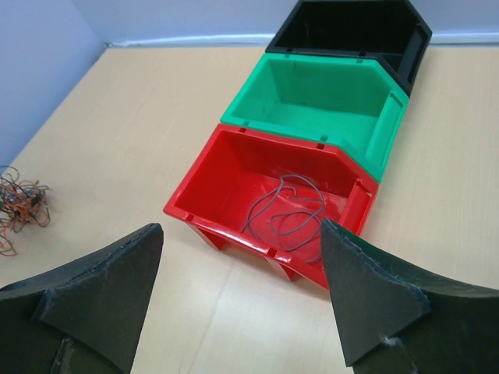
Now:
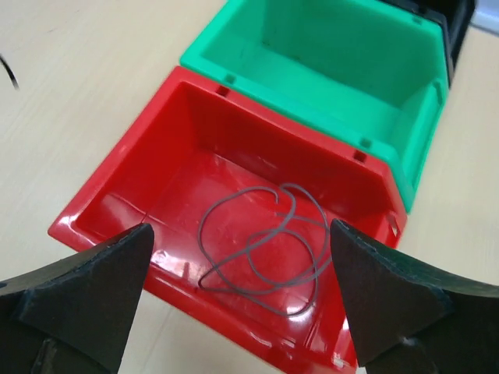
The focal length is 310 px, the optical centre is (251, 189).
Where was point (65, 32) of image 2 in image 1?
[167, 125]
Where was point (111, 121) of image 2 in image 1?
hidden
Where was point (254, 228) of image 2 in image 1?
[282, 213]
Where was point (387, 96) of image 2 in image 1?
[369, 111]
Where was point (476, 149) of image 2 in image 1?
[452, 131]
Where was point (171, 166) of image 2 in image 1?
[226, 181]
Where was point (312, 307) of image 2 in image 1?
hidden
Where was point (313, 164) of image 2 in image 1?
[302, 160]
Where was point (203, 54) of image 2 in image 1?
[232, 114]
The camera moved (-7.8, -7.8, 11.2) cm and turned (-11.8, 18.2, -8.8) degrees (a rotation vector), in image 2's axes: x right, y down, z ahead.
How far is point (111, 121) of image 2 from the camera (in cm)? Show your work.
Same point in image 1: hidden, so can't triangulate
Depth ≈ 25.8 cm
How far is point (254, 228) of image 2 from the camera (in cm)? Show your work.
Same point in image 1: (282, 213)
Lens distortion: small
Corrected for the turn = (282, 213) rotated by (11.8, -18.2, 8.8) degrees = (183, 145)
Parallax in y = 145 − 228 = -83 px
Pixels from centre = 145 − 189 = -44 px
Depth = (focal length × move down − pixels from centre × move ahead) ÷ parallax = (310 × (-7.8) − (-44) × 11.2) ÷ (-83) = (-2418 − (-492.8)) ÷ (-83) = -1925.2 ÷ (-83) = 23.2 cm
